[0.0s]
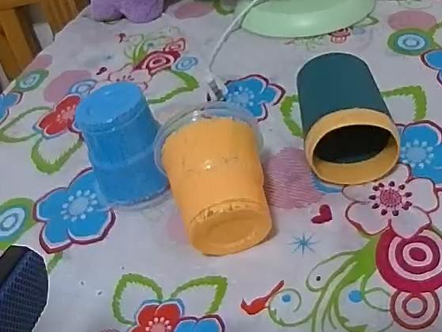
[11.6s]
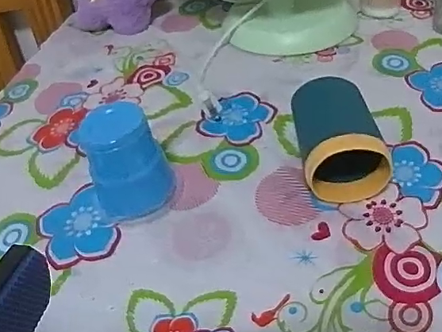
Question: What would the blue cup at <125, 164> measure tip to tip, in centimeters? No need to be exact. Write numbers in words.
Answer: Nine centimetres.

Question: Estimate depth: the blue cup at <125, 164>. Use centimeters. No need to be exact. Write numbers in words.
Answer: Thirty-five centimetres.

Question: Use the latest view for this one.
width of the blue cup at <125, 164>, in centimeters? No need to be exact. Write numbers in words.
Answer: Six centimetres.

